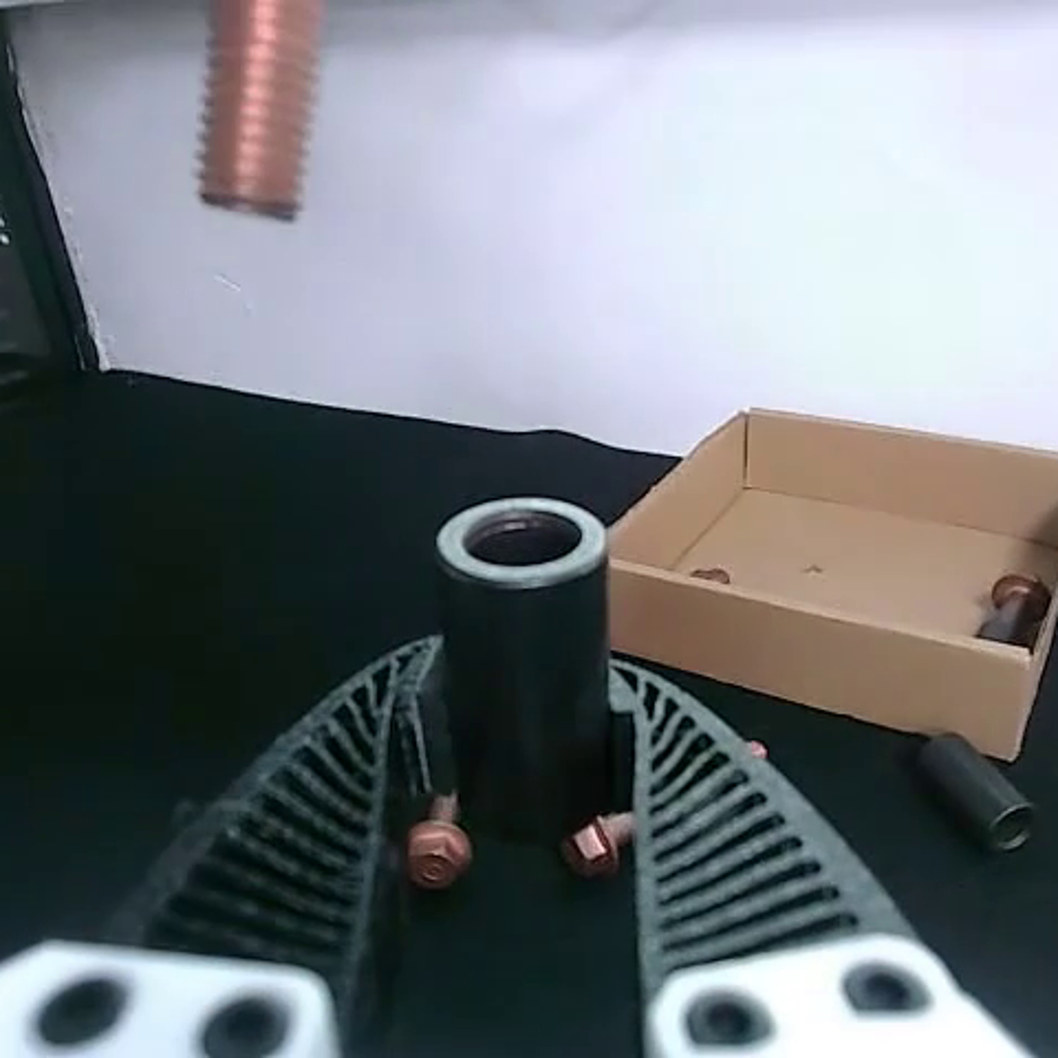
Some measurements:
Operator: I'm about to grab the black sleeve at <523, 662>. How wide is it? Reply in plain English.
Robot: About 1.9 centimeters, judging by the image.
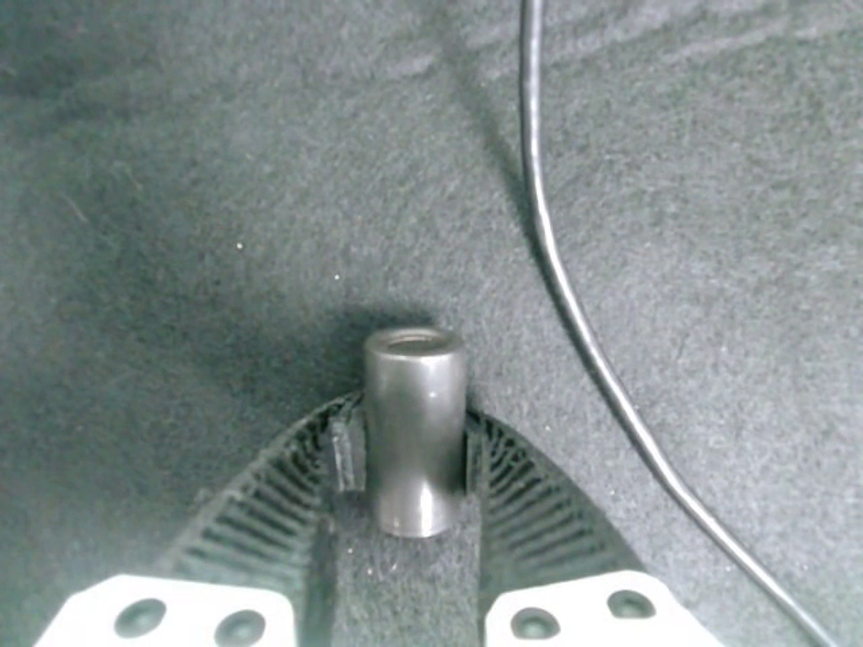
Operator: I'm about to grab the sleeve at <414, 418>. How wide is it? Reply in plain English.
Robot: About 1.8 centimeters, judging by the image.
